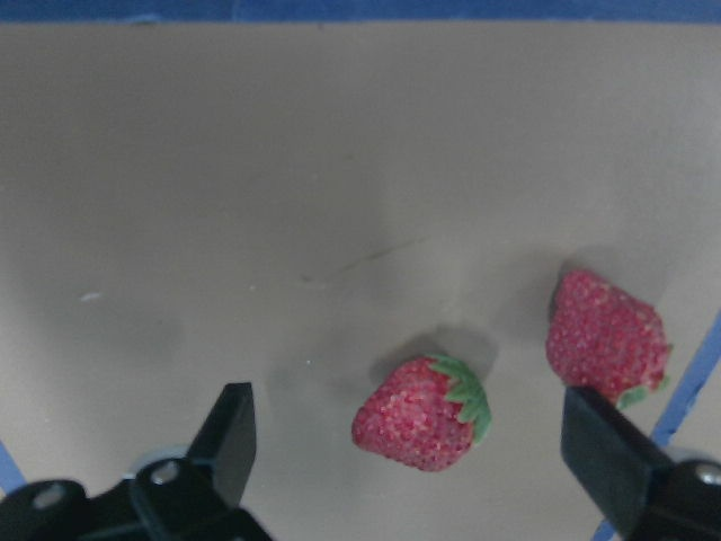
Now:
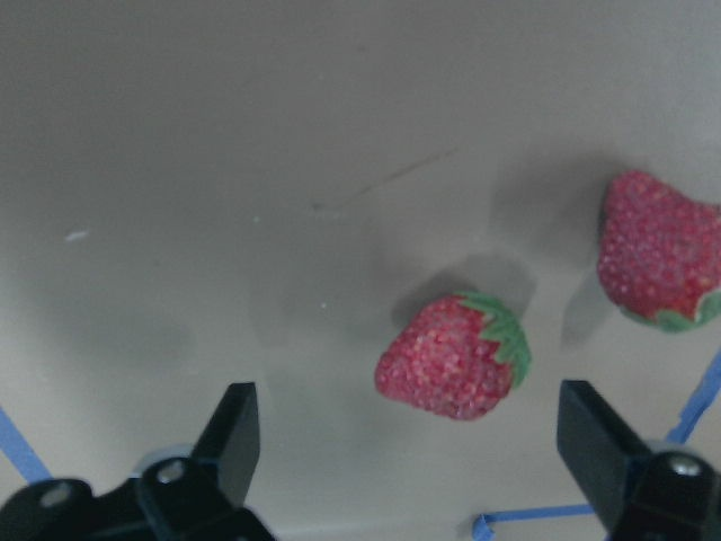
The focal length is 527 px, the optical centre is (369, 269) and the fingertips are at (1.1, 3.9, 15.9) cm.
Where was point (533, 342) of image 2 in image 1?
[495, 402]
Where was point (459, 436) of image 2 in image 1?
[427, 484]
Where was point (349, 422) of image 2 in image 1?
[328, 468]
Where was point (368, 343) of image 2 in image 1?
[348, 397]
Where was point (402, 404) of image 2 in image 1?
[376, 455]
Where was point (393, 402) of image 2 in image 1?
[368, 453]
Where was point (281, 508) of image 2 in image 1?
out of view
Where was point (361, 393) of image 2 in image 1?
[340, 439]
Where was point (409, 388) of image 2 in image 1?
[382, 441]
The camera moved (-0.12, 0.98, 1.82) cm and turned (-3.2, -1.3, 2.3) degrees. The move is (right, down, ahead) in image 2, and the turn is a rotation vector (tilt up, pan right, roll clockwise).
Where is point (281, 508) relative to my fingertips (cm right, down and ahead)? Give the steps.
Same point in image 1: out of view, so can't triangulate
Estimated depth: about 21.2 cm
Right of the camera = (x - centre x) * depth / focal length = (281 - 369) * 21.2 / 527 = -3.5 cm
Down from the camera = (y - centre y) * depth / focal length = (508 - 269) * 21.2 / 527 = 9.6 cm
Offset = (right, down, depth) - fingertips = (-3.5, 9.6, 21.2) - (1.1, 3.9, 15.9) = (-4.6, 5.7, 5.3) cm
Between the fingers? no
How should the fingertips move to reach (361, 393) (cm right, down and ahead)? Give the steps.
Same point in image 1: (340, 439)
Lens distortion: small, but there's too little parallax to triangulate reliably
Estimated depth: about 16.9 cm
Right of the camera = (x - centre x) * depth / focal length = (361 - 369) * 16.9 / 527 = -0.3 cm
Down from the camera = (y - centre y) * depth / focal length = (393 - 269) * 16.9 / 527 = 4.0 cm
Offset = (right, down, depth) - fingertips = (-0.3, 4.0, 16.9) - (1.1, 3.9, 15.9) = (-1.4, 0.1, 1.0) cm
Between the fingers? maybe
